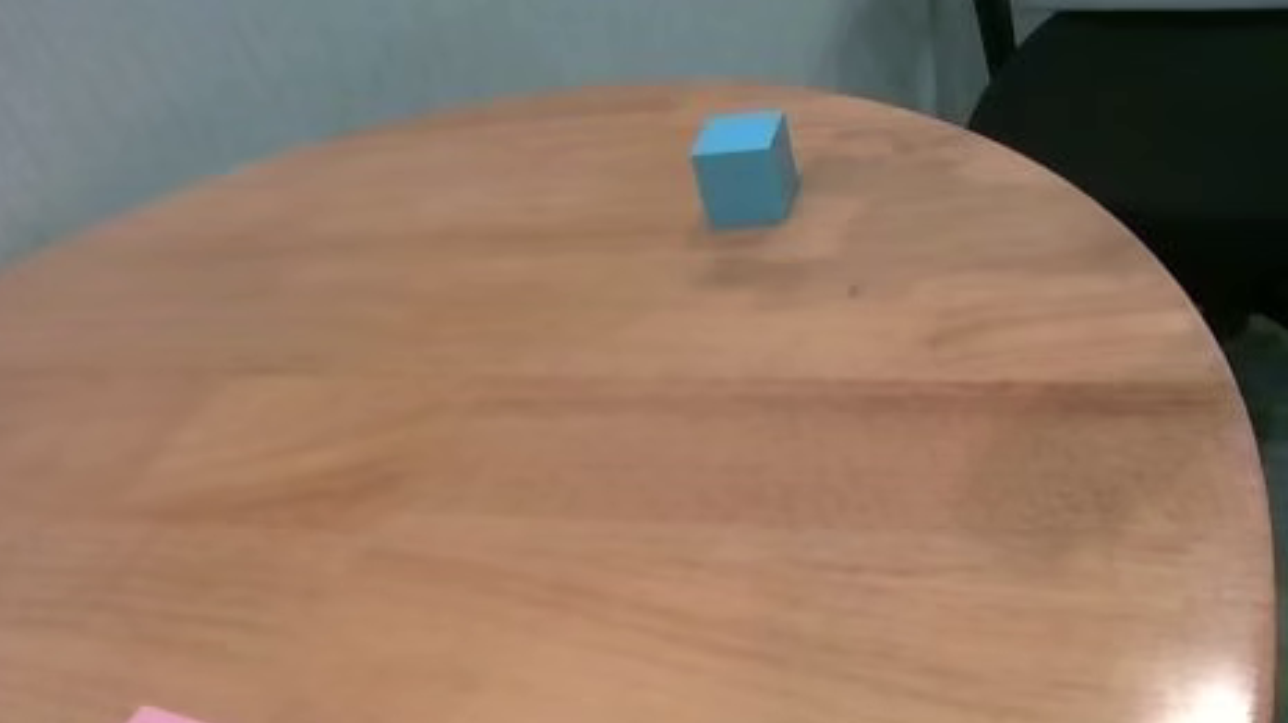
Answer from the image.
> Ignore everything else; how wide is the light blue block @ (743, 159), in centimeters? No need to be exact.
4 cm
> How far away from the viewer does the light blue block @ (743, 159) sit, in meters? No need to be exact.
0.38 m
